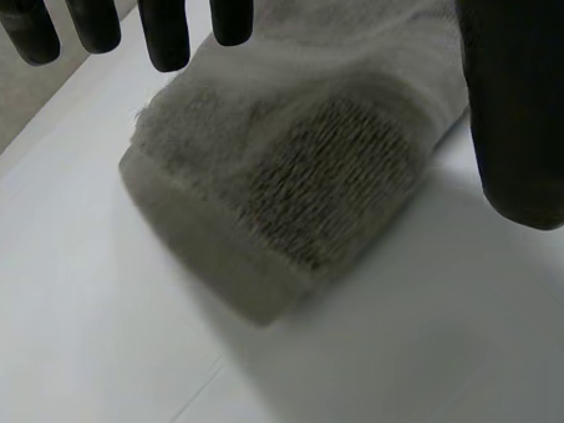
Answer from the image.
How far back from the lens is the point at column 106, row 178? Round it.
Answer: Looks like 32 cm.
How far back from the lens is the point at column 8, row 117? Round it.
Answer: Looks like 58 cm.
How far back from the lens is the point at column 123, row 340? Round it.
Answer: Looks like 22 cm.
How far back from the lens is the point at column 122, row 320? Round it.
Answer: Looks like 23 cm.
How far back from the lens is the point at column 97, row 356? Round it.
Answer: Looks like 22 cm.
